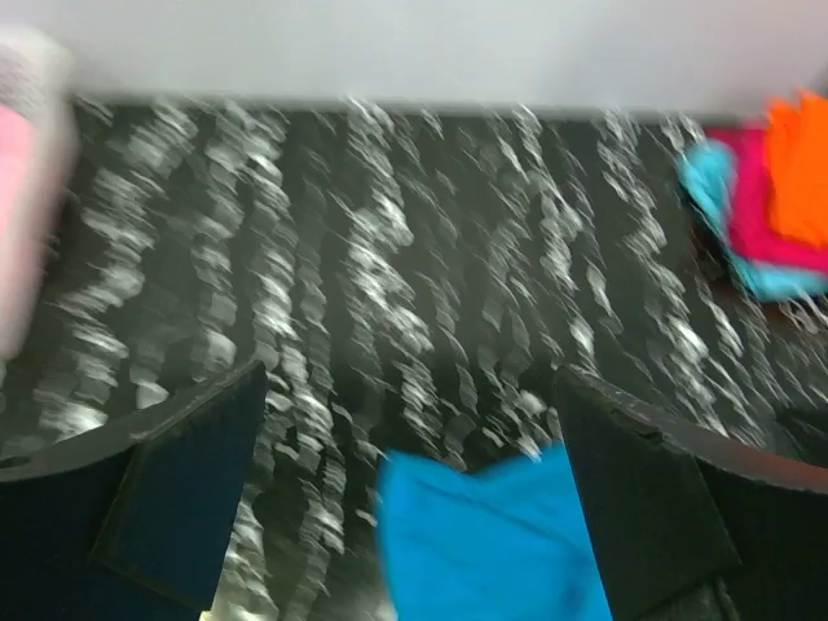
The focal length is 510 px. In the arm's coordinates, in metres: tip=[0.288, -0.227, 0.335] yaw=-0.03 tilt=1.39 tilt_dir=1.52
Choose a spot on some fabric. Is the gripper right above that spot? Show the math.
Fabric: pixel (489, 546)
Going straight down, the gripper lands at: (362, 525)
Offset right in the picture ~ 0.107 m
Offset up in the picture ~ -0.016 m
Picture right, in the arm's axes = (cos(yaw), sin(yaw)) = (cos(-0.03), sin(-0.03)) = (1.000, -0.030)
Picture up, in the arm's axes = (-sin(yaw), cos(yaw)) = (0.030, 1.000)
Move = offset right * picture right + offset up * picture up = 0.107 * (1.000, -0.030) + (-0.016) * (0.030, 1.000) = (0.107, -0.019) m
Target = tip + move = (0.288, -0.227) + (0.107, -0.019) = (0.395, -0.246) m
Distance to move = sqrt(0.107**2 + (-0.019)**2) = 0.109 m
Lined up (within 0.02 m)? 0.109 >= 0.02, so no
